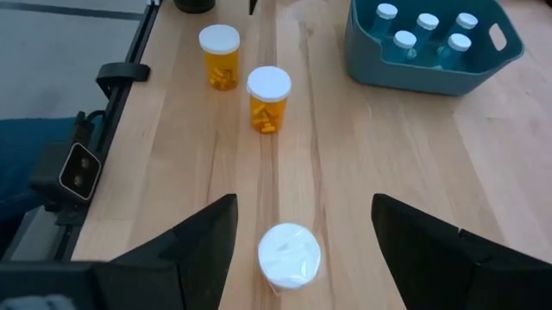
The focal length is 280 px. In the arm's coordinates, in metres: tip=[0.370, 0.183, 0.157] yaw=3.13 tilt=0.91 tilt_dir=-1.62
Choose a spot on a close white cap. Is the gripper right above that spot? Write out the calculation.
Close white cap: pixel (290, 255)
Going straight down, the gripper lands at: (285, 257)
Error right in the image ≈ 0.003 m
Error up in the image ≈ 0.002 m
Image right, in the arm's axes = (cos(yaw), sin(yaw)) = (cos(3.13), sin(3.13)) = (-1.000, 0.012)
Image up, in the arm's axes = (-sin(yaw), cos(yaw)) = (-0.012, -1.000)
Move = error right × image right + error up × image up = 0.003 × (-1.000, 0.012) + 0.002 × (-0.012, -1.000) = (-0.003, -0.002) m
Goal = tip + move = (0.370, 0.183) + (-0.003, -0.002) = (0.367, 0.181) m
Length of the move = √((-0.003)² + (-0.002)²) = 0.004 m
Lined up (within 0.02 m)? 0.004 < 0.02, so yes
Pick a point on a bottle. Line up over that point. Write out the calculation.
Bottle: pixel (385, 12)
Going straight down, the gripper lands at: (285, 257)
Error right in the image ≈ 0.138 m
Error up in the image ≈ 0.317 m
Image right, in the arm's axes = (cos(yaw), sin(yaw)) = (cos(3.13), sin(3.13)) = (-1.000, 0.012)
Image up, in the arm's axes = (-sin(yaw), cos(yaw)) = (-0.012, -1.000)
Move = error right × image right + error up × image up = 0.138 × (-1.000, 0.012) + 0.317 × (-0.012, -1.000) = (-0.142, -0.315) m
Goal = tip + move = (0.370, 0.183) + (-0.142, -0.315) = (0.228, -0.132) m
Length of the move = √((-0.142)² + (-0.315)²) = 0.346 m
Lined up to begin with (within 0.02 m)? 0.346 ≥ 0.02, so no
